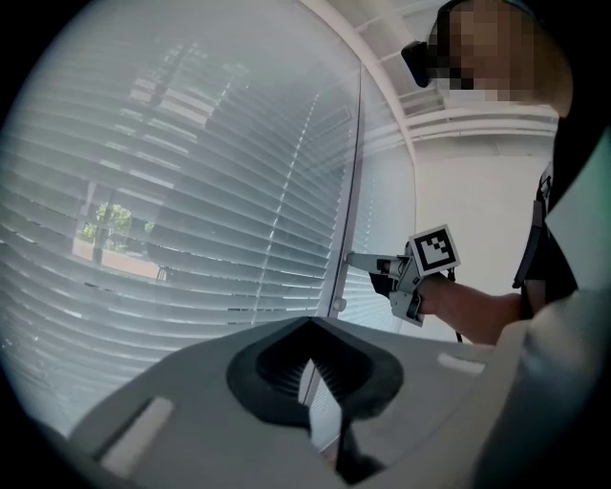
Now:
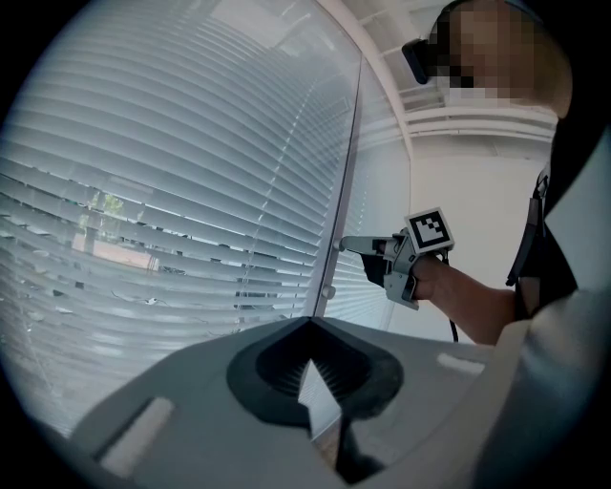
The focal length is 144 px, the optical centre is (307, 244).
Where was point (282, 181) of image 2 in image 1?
[289, 194]
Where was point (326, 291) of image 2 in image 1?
[338, 304]
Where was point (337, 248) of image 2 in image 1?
[346, 261]
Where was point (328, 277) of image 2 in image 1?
[339, 289]
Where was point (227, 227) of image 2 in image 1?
[237, 242]
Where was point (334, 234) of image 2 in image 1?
[344, 247]
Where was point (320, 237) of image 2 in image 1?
[329, 250]
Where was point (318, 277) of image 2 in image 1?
[329, 289]
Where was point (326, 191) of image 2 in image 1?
[334, 203]
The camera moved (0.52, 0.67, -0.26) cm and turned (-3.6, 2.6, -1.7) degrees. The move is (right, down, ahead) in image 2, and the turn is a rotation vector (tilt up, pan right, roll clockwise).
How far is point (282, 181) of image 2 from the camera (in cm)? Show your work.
Same point in image 1: (289, 194)
Lens distortion: small
With the camera's turn undone = (289, 194) rotated by (3.6, -2.6, 1.7) degrees = (283, 183)
Disparity in y = 183 - 181 = 2 px, too small to triangulate
Depth by eye: about 24.3 cm
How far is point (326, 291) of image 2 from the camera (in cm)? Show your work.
Same point in image 1: (338, 304)
Lens distortion: small
With the camera's turn undone = (338, 304) rotated by (3.6, -2.6, 1.7) degrees = (329, 294)
Disparity in x = 329 - 326 = 3 px, too small to triangulate
Depth by eye: about 30.7 cm
